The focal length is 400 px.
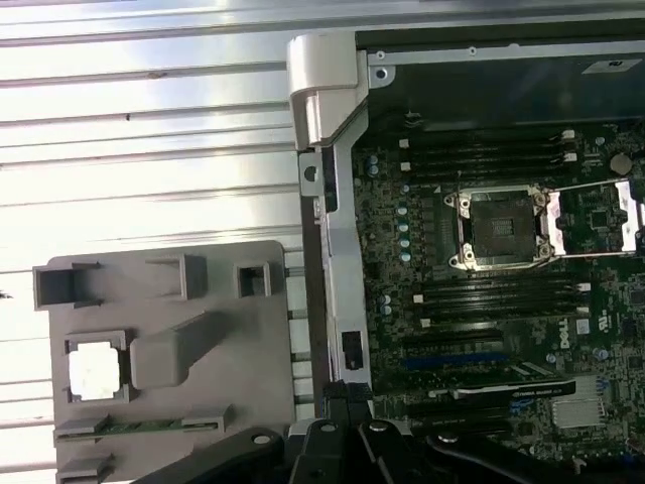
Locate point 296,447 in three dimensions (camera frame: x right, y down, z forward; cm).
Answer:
(-0.7, 5.6, 11.1)

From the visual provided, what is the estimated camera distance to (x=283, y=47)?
0.38 m

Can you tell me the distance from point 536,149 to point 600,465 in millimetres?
292

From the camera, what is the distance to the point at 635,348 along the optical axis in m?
0.36

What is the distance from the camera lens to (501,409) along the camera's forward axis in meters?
0.35

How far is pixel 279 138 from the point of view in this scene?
0.38 m

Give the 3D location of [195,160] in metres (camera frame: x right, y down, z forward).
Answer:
(-0.121, -0.082, 0.377)

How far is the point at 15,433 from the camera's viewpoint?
364 millimetres

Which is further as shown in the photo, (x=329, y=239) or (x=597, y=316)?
(x=597, y=316)

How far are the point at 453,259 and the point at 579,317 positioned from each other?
0.13m

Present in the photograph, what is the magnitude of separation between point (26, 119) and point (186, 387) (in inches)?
11.62

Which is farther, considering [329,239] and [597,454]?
[597,454]

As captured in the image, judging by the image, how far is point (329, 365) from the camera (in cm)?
35.5

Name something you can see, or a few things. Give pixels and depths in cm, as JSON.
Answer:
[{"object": "socket", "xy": [499, 227], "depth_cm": 36.0}, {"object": "cpu", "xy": [96, 368], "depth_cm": 34.6}]

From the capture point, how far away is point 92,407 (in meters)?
0.36

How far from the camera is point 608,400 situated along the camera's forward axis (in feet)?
1.18

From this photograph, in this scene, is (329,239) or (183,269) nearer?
(329,239)

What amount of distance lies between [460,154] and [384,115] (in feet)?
0.30
